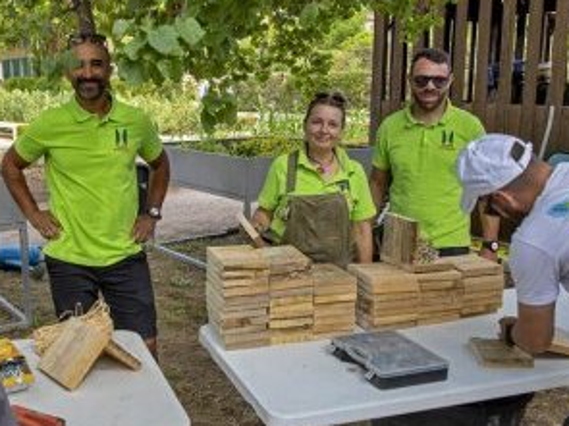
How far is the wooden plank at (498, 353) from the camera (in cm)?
243.6
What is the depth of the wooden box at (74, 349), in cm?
229.3
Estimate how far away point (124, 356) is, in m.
2.367
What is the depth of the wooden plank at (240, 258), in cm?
255.2
